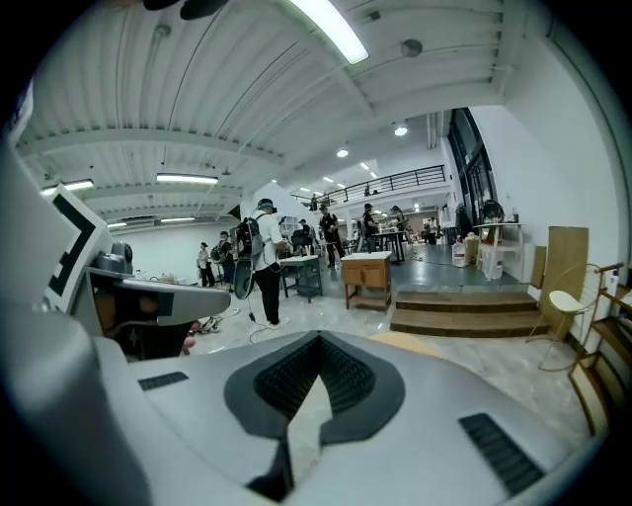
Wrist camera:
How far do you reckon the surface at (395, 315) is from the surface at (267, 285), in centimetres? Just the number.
152.2

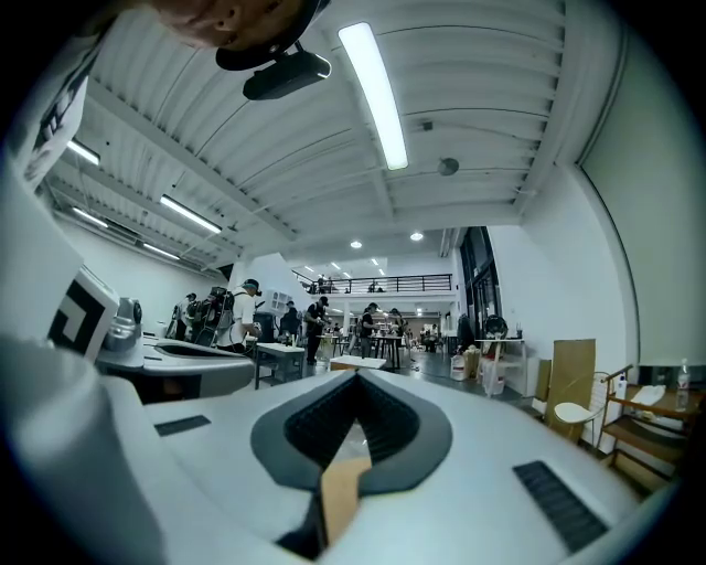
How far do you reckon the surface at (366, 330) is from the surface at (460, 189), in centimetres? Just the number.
300.5

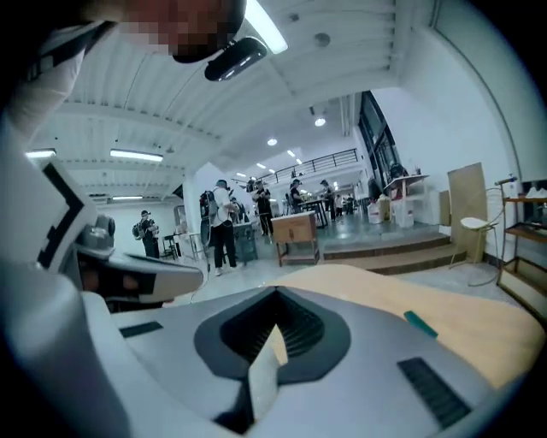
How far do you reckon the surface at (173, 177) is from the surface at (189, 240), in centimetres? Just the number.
230.9

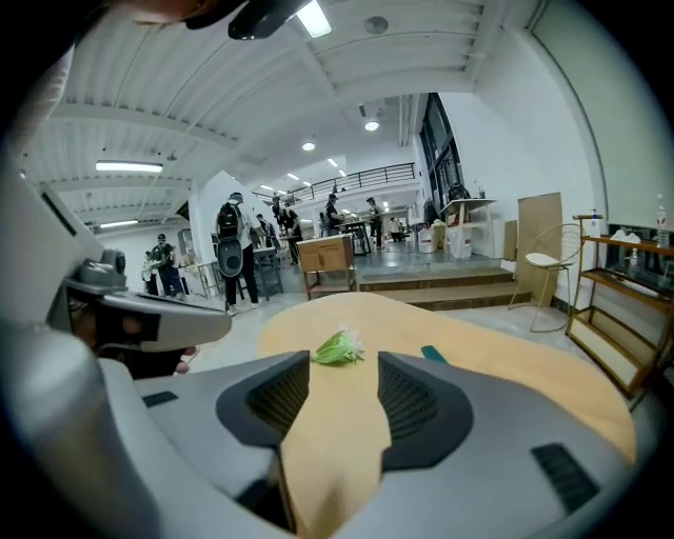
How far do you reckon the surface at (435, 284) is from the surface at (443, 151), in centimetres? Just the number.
411.1

